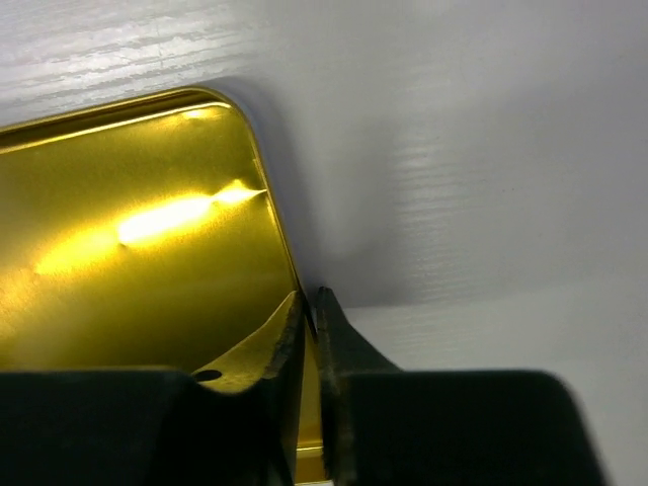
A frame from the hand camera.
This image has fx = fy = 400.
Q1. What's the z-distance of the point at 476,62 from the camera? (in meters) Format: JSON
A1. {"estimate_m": 0.111}

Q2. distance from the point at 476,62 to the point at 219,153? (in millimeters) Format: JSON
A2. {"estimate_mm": 81}

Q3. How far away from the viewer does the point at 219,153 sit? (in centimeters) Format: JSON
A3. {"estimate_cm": 12.7}

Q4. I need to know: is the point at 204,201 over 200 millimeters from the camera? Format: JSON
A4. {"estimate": false}

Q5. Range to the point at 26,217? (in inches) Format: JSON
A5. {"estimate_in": 5.4}

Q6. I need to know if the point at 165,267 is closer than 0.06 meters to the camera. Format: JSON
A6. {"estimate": false}

